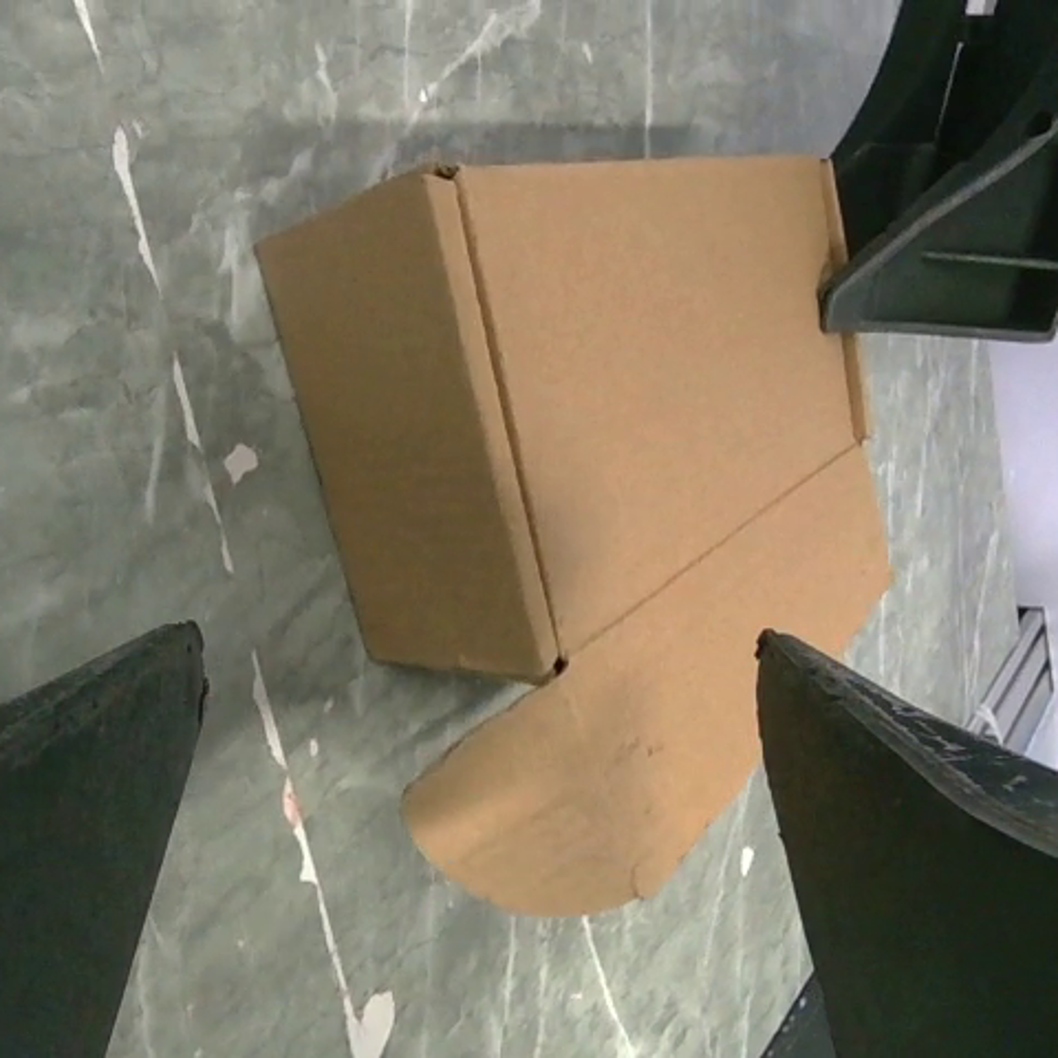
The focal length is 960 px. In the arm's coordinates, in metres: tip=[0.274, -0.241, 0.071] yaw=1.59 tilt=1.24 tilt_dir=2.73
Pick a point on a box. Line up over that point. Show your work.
Box: at (578, 384)
Where the gripper would land: (250, 649)
Error right in the image ≈ 0.033 m
Error up in the image ≈ 0.051 m
Image right, in the arm's axes = (cos(yaw), sin(yaw)) = (cos(1.59), sin(1.59)) = (-0.019, 1.000)
Image up, in the arm's axes = (-sin(yaw), cos(yaw)) = (-1.000, -0.019)
Move = error right · image right + error up · image up = 0.033 · (-0.019, 1.000) + 0.051 · (-1.000, -0.019) = (-0.052, 0.032) m
Target = tip + move = (0.274, -0.241) + (-0.052, 0.032) = (0.222, -0.209) m
Length of the move = √((-0.052)² + 0.032²) = 0.061 m
Lined up before the move (within 0.02 m)? 0.061 ≥ 0.02, so no
